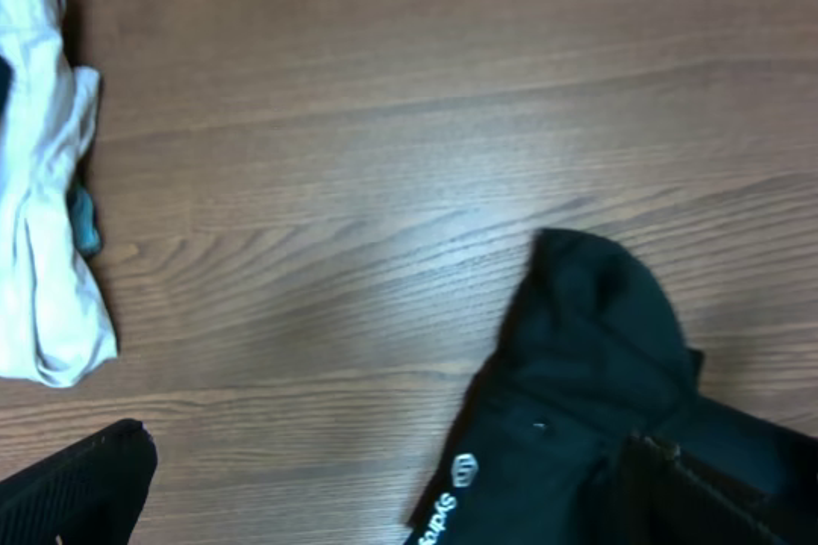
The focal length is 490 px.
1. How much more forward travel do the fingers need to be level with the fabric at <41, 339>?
23.2 cm
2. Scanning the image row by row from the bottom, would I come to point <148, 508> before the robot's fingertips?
Yes
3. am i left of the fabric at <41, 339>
No
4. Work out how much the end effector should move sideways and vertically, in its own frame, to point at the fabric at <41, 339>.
25.4 cm to the left; 13.1 cm down
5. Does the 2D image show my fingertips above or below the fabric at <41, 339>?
Below
